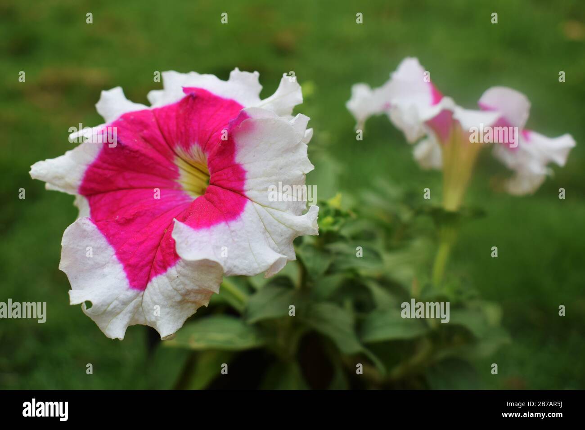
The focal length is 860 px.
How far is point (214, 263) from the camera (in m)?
0.218
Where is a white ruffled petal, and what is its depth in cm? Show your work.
Position in the image: (263, 202)
Endpoints: (230, 274), (299, 114)
Apparent size = √((299 − 230)² + (274 − 114)²) = 174 px
Actual size ≈ 4.5 cm
Distance from the camera = focal length × actual size ÷ apparent size = 860 × 4.5 ÷ 174 = 22.2 cm
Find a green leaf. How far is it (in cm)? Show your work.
Position in the image: (218, 334)
Endpoints: (164, 342), (261, 334)
Apparent size = √((261 − 164)² + (342 − 334)²) = 97 px
Actual size ≈ 3.2 cm
Distance from the camera = focal length × actual size ÷ apparent size = 860 × 3.2 ÷ 97 = 28.4 cm
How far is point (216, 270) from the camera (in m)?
0.219
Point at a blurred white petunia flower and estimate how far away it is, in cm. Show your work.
Position in the image: (458, 129)
Endpoints: (351, 89), (562, 164)
Apparent size = √((562 − 351)² + (164 − 89)²) = 224 px
Actual size ≈ 7.1 cm
Distance from the camera = focal length × actual size ÷ apparent size = 860 × 7.1 ÷ 224 = 27.3 cm
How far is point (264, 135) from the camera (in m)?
0.225
